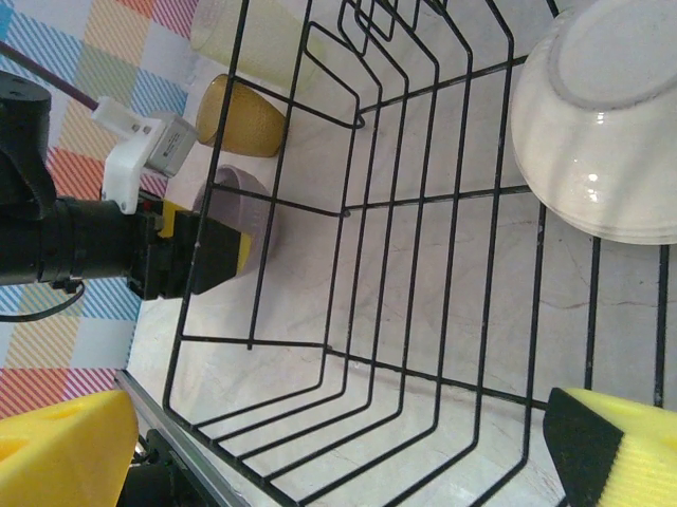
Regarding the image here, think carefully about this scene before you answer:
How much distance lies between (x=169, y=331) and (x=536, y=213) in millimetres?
515

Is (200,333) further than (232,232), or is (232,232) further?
(200,333)

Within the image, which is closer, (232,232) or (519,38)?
(519,38)

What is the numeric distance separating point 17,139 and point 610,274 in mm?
309

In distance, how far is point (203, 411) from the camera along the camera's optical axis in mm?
478

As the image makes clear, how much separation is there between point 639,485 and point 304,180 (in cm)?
37.3

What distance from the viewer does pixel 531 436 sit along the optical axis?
217 millimetres

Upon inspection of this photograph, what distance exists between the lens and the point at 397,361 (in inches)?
11.44

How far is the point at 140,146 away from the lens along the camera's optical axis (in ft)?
0.933

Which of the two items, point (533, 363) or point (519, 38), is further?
point (519, 38)

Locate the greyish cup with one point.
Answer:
[238, 211]

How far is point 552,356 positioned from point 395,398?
0.362ft

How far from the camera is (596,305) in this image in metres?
0.206

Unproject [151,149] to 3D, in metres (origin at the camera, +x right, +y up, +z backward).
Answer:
(-0.126, 0.073, -0.286)

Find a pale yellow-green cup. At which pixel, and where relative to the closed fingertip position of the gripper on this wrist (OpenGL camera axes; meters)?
[255,36], offset (-0.072, 0.234, -0.281)

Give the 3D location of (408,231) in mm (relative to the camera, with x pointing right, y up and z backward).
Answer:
(55, 17, -304)

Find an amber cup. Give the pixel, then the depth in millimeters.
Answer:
(241, 117), 402 millimeters

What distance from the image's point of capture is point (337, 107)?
1.294 ft

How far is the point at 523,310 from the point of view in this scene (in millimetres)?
233

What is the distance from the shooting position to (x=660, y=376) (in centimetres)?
18.3

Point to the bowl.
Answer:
[603, 127]
